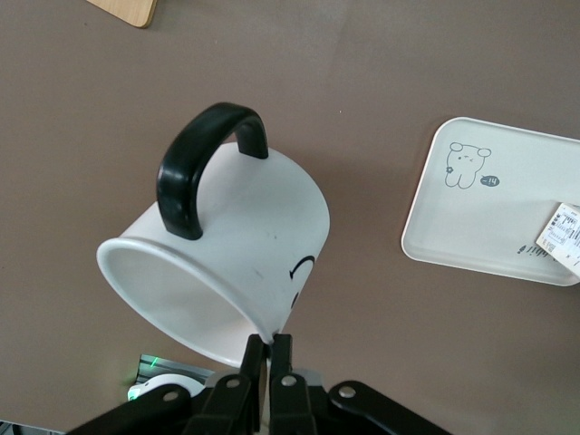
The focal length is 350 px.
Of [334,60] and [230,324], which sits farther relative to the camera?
[334,60]

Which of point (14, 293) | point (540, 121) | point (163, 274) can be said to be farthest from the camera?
point (14, 293)

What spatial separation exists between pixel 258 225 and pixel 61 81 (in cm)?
48.3

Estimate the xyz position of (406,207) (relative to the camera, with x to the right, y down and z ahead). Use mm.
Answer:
(170, -22, 527)

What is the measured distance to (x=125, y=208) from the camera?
541 mm

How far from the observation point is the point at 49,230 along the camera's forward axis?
560 mm

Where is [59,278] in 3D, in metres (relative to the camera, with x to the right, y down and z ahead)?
(-0.399, 0.098, 0.594)

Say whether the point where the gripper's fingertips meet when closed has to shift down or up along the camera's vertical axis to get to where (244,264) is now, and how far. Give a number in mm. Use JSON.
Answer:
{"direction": "up", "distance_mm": 46}

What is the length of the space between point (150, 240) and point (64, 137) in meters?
0.478

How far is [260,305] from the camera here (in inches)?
5.40

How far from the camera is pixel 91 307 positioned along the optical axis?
61.6 cm

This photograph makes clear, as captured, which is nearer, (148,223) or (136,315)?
(148,223)

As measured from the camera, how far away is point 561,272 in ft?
1.835

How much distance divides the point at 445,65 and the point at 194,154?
44.5cm

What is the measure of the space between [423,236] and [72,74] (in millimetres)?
552

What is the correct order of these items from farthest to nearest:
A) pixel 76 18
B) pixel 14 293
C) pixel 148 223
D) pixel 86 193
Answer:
pixel 14 293
pixel 86 193
pixel 76 18
pixel 148 223

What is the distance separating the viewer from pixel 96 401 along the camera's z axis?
0.706 m

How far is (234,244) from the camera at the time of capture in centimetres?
13.9

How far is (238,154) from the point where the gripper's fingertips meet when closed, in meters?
0.096

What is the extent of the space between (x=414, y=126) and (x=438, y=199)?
0.115 meters

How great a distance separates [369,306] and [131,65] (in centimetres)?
51.0

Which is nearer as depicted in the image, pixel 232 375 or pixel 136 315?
pixel 232 375

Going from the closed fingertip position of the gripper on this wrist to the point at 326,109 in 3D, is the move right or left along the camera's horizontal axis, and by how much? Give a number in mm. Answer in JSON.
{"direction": "right", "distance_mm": 56}

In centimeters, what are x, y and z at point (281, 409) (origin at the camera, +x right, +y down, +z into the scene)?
(-0.3, 5.2, 9.7)

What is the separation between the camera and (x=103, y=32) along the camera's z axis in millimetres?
450

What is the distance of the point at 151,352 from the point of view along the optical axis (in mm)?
649

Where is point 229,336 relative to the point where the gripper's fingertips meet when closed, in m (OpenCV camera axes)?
(-0.023, -0.001, 0.023)
